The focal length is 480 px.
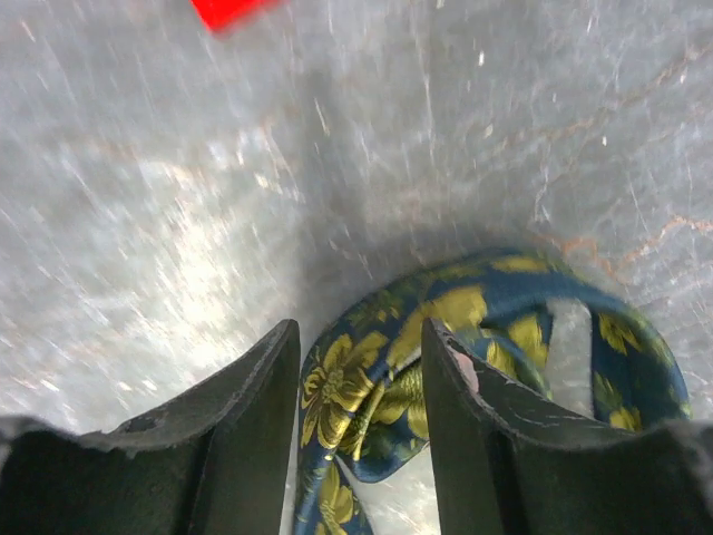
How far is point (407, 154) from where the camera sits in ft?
0.63

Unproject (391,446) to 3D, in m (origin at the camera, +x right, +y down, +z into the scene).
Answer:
(0.015, 0.074, 0.198)

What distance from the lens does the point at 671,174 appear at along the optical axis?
0.20 metres

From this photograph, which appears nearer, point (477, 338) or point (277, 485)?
point (277, 485)

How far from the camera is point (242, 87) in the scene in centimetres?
18.0

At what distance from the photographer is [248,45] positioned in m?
0.18

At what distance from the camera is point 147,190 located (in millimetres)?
187

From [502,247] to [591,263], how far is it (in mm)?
42

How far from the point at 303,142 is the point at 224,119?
3.1 cm

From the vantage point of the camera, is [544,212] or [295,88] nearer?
[295,88]

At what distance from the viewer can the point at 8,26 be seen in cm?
16.8

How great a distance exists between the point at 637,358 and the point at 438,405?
0.13m

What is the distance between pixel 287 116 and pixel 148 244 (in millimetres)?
75

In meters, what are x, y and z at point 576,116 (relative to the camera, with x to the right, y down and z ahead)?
(0.090, -0.061, 0.193)

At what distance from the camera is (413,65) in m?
0.18

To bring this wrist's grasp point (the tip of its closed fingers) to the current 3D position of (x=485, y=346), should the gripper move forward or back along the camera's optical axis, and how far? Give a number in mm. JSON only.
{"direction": "forward", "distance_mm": 28}

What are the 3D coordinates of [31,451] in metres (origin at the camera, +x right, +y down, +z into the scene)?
(-0.024, 0.013, 0.035)

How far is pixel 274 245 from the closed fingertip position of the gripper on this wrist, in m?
0.07

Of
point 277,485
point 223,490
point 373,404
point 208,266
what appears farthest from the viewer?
point 208,266

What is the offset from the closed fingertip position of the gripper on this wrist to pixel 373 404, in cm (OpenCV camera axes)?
(0.5, 3.0, 2.2)

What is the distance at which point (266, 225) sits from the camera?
194mm

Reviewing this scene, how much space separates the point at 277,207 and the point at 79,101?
0.264 feet

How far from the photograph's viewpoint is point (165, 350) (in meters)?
0.20

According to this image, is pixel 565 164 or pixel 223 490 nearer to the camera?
pixel 223 490

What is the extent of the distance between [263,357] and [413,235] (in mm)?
108

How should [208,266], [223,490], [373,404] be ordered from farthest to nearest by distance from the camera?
[208,266] → [373,404] → [223,490]

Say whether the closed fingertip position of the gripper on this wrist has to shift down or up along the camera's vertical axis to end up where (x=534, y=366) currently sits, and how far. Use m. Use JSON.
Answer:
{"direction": "down", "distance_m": 0.021}
